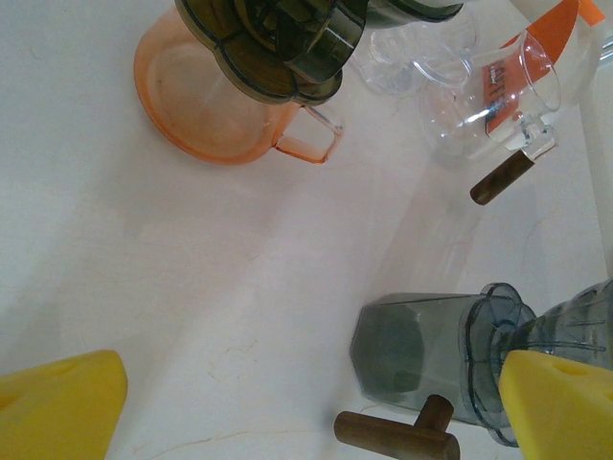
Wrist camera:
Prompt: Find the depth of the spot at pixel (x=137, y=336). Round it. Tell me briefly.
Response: Its depth is about 20 centimetres.

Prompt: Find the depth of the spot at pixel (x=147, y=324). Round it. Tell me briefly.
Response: Its depth is about 21 centimetres.

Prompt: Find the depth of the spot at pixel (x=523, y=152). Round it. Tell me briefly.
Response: Its depth is about 35 centimetres.

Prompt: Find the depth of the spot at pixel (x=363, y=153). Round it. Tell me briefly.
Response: Its depth is about 34 centimetres.

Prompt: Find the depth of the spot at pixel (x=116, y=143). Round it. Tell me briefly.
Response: Its depth is about 22 centimetres.

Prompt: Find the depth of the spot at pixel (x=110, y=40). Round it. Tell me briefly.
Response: Its depth is about 23 centimetres.

